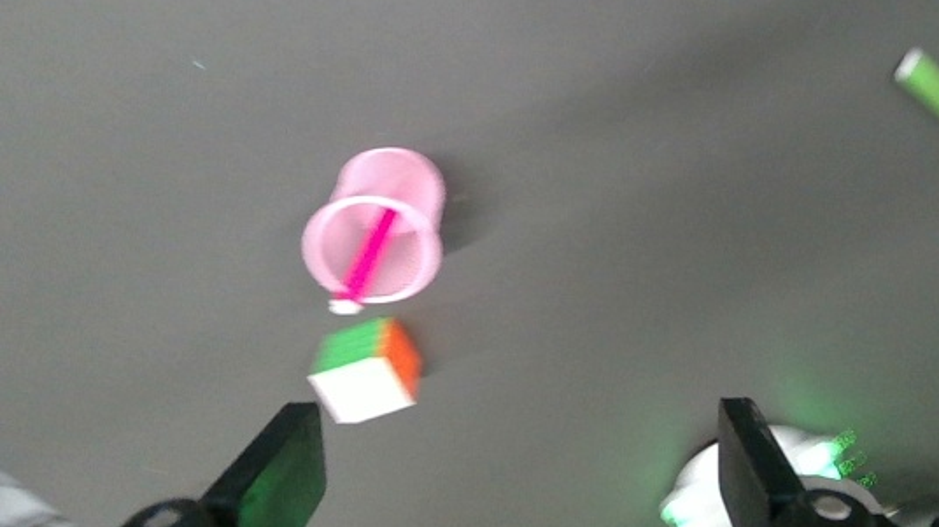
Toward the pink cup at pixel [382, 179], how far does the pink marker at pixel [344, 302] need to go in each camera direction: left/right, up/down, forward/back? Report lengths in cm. 2.2 centimeters to the right; 9.1 centimeters up; 2.6 centimeters forward
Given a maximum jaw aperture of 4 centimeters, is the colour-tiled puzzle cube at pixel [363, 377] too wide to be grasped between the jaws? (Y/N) Y
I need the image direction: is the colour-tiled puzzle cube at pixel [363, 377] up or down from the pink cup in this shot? down
